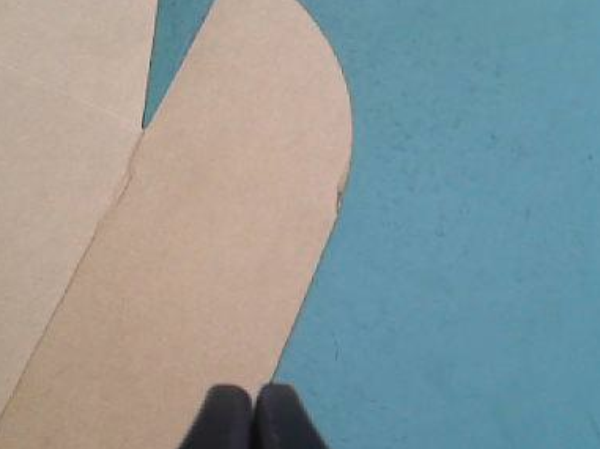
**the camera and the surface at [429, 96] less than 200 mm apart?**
No.

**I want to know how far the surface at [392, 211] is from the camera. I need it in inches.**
Looks like 14.5 in.

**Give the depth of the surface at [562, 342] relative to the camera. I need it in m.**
Its depth is about 0.359 m.

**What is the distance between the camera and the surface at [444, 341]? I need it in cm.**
Approximately 35.3 cm.

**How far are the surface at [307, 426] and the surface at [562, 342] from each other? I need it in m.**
It's about 0.284 m.

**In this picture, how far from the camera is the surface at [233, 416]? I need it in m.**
Depth: 0.104 m.

